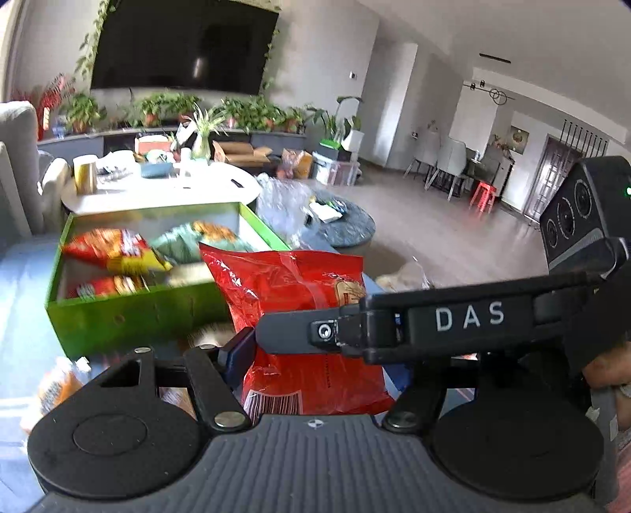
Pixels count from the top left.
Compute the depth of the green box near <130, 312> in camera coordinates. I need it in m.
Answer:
0.23
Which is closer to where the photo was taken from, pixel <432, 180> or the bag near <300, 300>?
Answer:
bag near <300, 300>
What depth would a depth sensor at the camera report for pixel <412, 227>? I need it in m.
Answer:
2.53
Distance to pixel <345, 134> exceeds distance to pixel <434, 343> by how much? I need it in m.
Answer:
2.98
